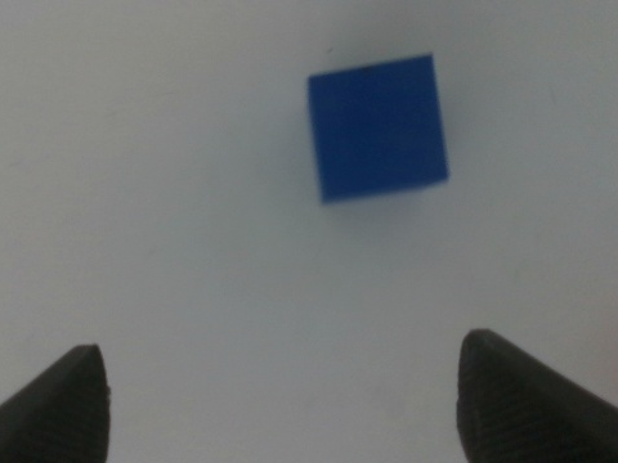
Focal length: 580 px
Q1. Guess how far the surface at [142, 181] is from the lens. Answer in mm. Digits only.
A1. 278

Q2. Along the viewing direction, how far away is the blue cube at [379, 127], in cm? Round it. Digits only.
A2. 23

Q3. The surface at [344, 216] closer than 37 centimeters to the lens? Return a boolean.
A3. True

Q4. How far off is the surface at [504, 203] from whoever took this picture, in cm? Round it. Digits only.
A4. 28

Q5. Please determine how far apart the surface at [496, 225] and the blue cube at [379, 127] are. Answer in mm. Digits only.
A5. 85

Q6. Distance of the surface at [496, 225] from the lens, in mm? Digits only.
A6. 275

